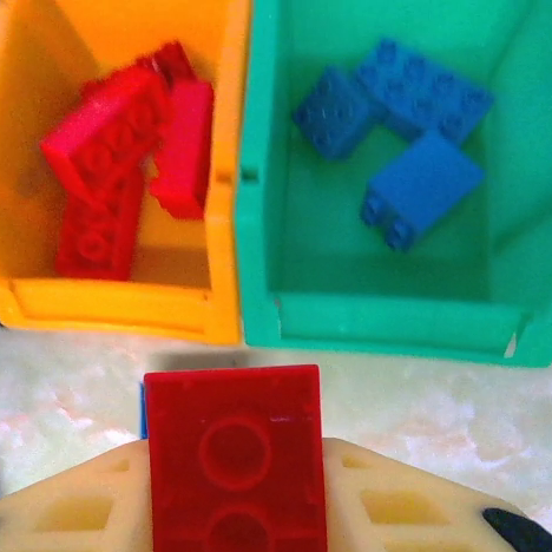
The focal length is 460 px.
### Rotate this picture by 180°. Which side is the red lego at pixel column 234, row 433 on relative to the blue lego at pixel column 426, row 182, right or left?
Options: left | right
right

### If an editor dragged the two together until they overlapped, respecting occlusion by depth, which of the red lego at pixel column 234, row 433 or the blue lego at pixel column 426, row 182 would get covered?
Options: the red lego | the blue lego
the blue lego

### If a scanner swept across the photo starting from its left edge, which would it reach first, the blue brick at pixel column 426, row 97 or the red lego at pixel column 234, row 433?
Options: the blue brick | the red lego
the red lego

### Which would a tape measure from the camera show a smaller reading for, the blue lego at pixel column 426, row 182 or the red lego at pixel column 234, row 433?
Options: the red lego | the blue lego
the red lego

